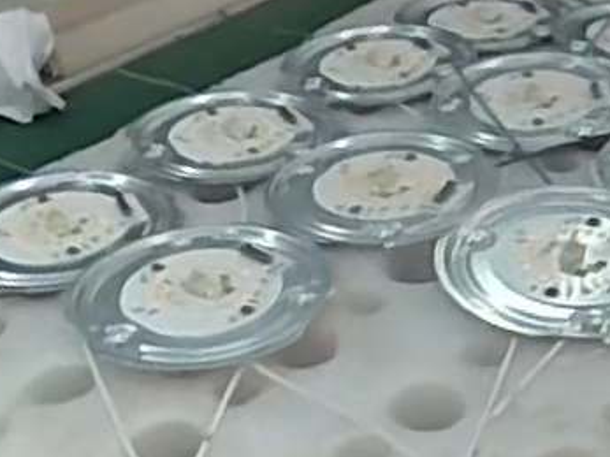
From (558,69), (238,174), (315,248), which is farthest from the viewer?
(558,69)

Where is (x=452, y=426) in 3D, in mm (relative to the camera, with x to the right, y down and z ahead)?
(51, 68, 385)

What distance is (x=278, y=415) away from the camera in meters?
0.40

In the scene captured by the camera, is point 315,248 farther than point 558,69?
No

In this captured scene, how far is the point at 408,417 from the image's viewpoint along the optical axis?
1.295ft

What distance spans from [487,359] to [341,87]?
255mm

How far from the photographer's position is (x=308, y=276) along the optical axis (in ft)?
1.53

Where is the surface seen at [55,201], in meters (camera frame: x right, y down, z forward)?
(-0.117, -0.012, 0.542)

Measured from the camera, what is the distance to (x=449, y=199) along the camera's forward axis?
0.50 m

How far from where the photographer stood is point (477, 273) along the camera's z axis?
0.46 m

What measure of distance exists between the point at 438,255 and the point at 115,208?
160mm

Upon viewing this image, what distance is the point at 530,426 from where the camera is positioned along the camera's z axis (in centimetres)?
37.9

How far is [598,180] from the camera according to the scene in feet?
1.71

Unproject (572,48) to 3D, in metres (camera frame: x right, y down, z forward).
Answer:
(0.149, -0.100, 0.641)

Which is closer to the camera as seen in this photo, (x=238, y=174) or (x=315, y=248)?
(x=315, y=248)

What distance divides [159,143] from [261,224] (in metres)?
0.11

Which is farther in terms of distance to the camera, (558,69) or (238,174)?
(558,69)

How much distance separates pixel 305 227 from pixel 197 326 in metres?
0.08

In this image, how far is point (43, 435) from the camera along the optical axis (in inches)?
15.92

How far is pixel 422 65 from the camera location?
2.127 ft

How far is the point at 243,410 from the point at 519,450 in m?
0.10

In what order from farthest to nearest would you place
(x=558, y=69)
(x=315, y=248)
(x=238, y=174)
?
1. (x=558, y=69)
2. (x=238, y=174)
3. (x=315, y=248)
